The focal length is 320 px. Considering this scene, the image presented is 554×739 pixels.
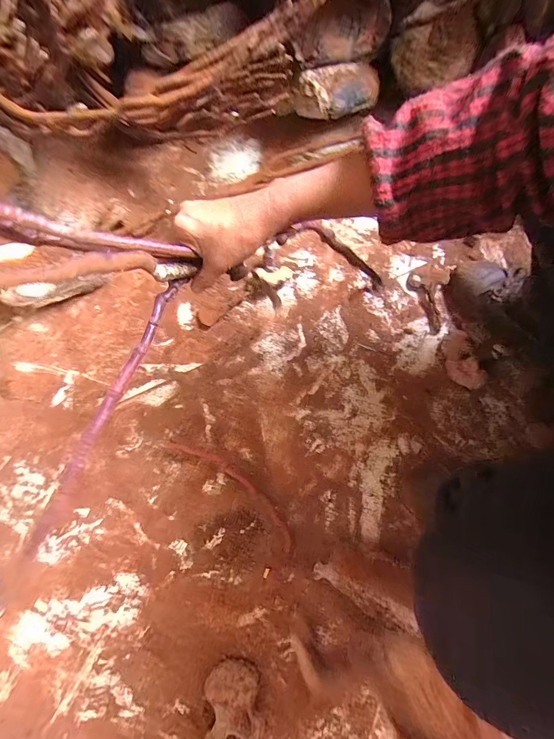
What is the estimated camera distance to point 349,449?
0.519 meters

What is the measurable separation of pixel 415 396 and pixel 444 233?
30.9 cm

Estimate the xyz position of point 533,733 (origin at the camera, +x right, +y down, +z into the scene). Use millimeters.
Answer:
(116, 165, 147)

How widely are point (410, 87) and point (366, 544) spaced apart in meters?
0.827

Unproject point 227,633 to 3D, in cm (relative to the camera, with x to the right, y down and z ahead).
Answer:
(-7.3, 38.9, 47.7)

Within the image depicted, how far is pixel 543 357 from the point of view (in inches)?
20.00

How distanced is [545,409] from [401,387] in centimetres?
22.7

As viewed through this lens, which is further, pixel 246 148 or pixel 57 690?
pixel 246 148

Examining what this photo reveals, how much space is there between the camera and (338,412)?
53.3cm

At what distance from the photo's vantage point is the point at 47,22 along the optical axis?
37.9 cm

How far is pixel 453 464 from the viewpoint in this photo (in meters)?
0.505

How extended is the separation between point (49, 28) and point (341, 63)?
43.5cm

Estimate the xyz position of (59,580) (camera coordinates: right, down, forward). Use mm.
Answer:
(-332, 322, 496)

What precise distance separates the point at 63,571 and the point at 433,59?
1.054 m

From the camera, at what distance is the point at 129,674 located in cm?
47.1

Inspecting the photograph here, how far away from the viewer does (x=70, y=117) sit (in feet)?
1.343

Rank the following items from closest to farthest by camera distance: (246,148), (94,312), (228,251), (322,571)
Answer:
(228,251)
(322,571)
(94,312)
(246,148)

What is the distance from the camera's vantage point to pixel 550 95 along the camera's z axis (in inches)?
7.80

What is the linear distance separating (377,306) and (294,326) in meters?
0.151

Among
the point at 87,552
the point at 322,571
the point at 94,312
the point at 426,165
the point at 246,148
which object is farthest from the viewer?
the point at 246,148

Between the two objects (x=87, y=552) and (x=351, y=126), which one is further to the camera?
(x=351, y=126)

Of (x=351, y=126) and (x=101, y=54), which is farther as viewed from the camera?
(x=351, y=126)

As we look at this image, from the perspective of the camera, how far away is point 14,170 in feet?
1.740
